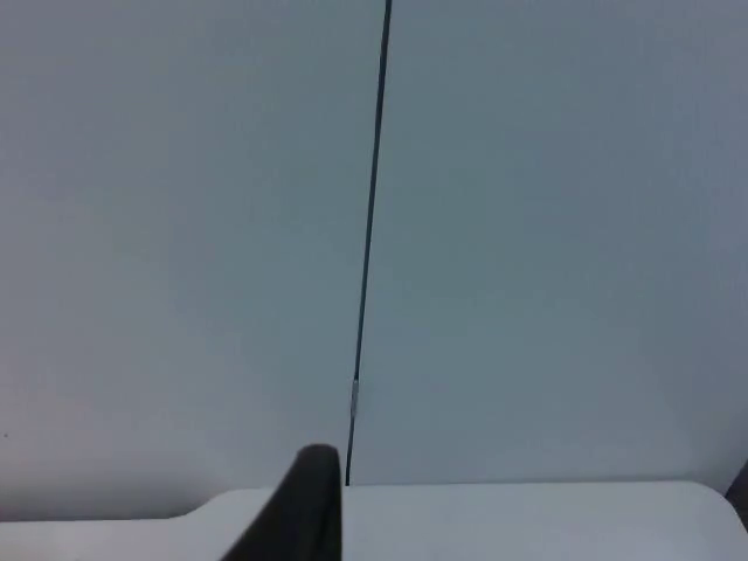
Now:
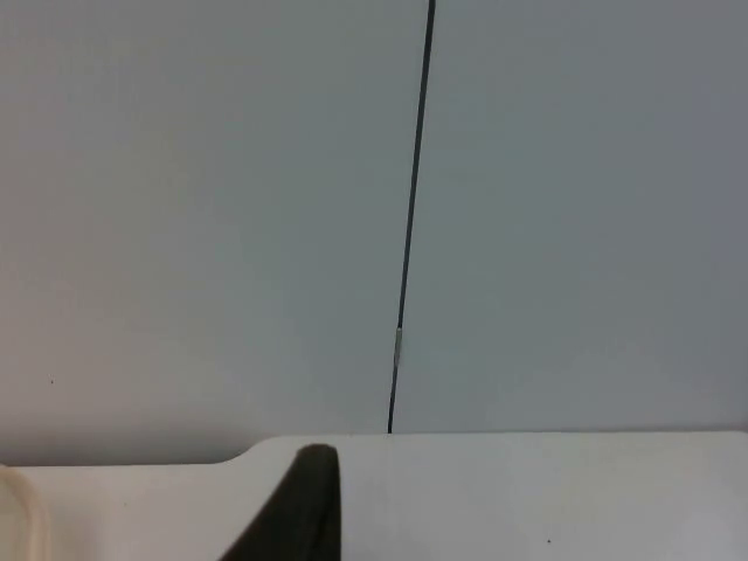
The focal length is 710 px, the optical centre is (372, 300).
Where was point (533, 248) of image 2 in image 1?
[483, 303]
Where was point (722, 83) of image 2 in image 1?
[654, 152]
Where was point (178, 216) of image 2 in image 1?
[137, 272]
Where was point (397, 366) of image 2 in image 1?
[354, 418]
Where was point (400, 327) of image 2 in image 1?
[356, 379]
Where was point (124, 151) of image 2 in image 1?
[84, 209]
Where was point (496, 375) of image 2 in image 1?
[451, 427]
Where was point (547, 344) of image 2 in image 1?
[499, 395]
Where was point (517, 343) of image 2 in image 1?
[470, 394]
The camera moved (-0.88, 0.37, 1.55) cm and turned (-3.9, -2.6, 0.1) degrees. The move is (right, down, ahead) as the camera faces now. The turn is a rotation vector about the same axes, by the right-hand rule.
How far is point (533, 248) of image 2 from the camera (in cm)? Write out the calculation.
In image 1: (483, 303)
Lens distortion: small
With the camera's turn undone = (483, 303) rotated by (3.9, 2.6, -0.1) degrees = (517, 254)
Parallax in x = 517 − 533 = -16 px
Pixels from centre = 517 − 372 = 145 px
Depth = (focal length × move right − pixels from centre × move ahead) ÷ parallax = (710 × (-0.88) − 145 × 1.55) ÷ (-16) = (-624.8 − 224.75) ÷ (-16) = -849.55 ÷ (-16) = 53.1 cm
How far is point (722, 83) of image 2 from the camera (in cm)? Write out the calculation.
In image 1: (654, 152)
Lens distortion: small
With the camera's turn undone = (654, 152) rotated by (3.9, 2.6, -0.1) degrees = (697, 97)
Parallax in x = 697 − 722 = -25 px
Pixels from centre = 697 − 372 = 325 px
Depth = (focal length × move right − pixels from centre × move ahead) ÷ parallax = (710 × (-0.88) − 325 × 1.55) ÷ (-25) = (-624.8 − 503.75) ÷ (-25) = -1128.55 ÷ (-25) = 45.1 cm
